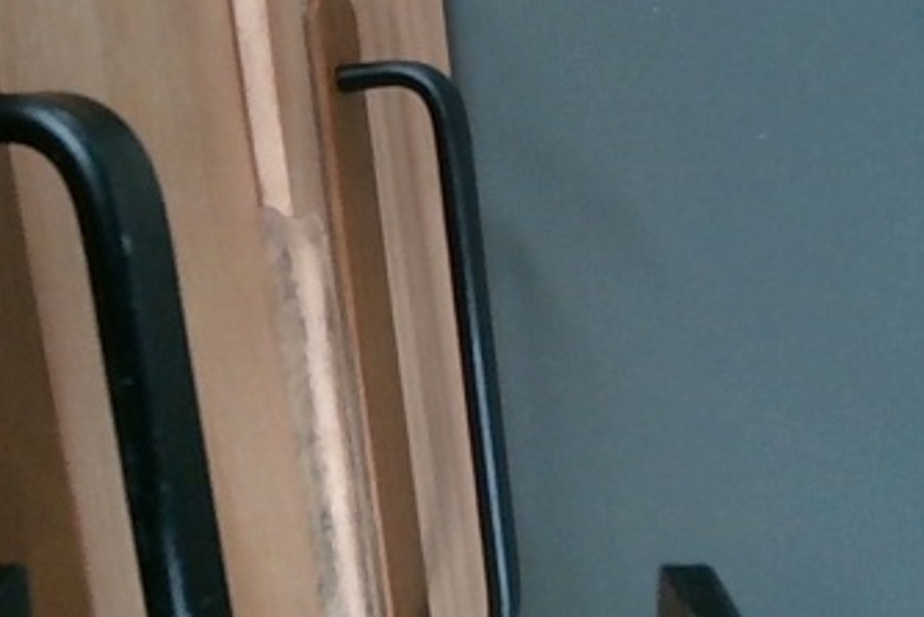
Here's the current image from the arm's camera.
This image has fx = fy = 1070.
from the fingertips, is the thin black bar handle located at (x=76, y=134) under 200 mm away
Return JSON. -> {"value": true}
